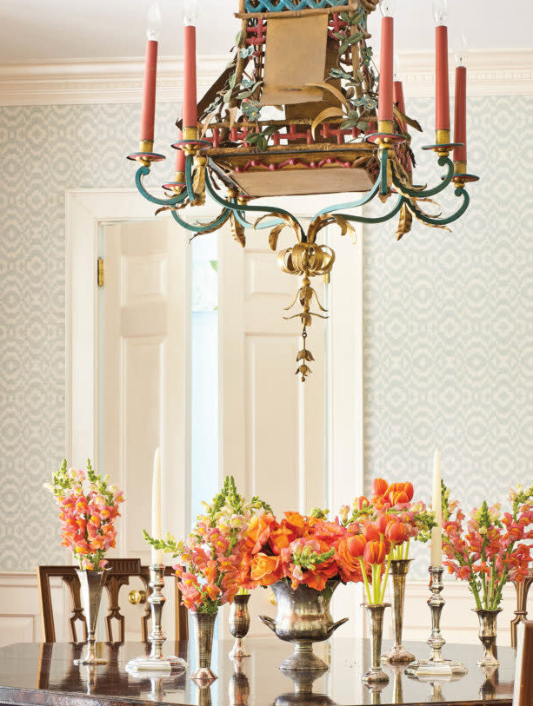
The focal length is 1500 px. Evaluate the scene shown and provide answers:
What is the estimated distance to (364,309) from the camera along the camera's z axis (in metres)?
5.53

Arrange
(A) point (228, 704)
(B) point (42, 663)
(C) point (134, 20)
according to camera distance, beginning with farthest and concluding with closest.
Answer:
1. (C) point (134, 20)
2. (B) point (42, 663)
3. (A) point (228, 704)

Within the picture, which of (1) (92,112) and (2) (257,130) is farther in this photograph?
(1) (92,112)

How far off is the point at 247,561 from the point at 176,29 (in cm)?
285

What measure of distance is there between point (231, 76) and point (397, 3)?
210cm

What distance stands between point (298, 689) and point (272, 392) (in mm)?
2798

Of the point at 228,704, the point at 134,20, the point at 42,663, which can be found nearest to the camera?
the point at 228,704

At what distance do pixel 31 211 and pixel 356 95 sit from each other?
113 inches

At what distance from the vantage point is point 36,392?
5.65 metres

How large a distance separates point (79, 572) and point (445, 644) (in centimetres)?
103

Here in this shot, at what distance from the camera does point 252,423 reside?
557 cm

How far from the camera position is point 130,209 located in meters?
5.68

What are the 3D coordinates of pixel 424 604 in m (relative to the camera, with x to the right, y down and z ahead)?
(0.58, 0.93, 5.52)

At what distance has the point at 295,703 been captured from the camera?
2616 mm

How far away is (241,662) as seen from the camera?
3321mm

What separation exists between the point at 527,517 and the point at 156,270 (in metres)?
2.76

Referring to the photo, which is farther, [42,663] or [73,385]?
[73,385]

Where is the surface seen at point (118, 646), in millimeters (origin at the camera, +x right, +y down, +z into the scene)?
(-365, 727, 3664)

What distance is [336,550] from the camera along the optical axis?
2941 millimetres

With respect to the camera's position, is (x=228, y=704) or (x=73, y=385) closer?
(x=228, y=704)

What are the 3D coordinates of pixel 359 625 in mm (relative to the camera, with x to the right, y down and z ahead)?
(334, 982, 5373)

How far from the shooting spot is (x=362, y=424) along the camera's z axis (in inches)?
216

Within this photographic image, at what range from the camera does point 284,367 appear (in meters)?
5.60
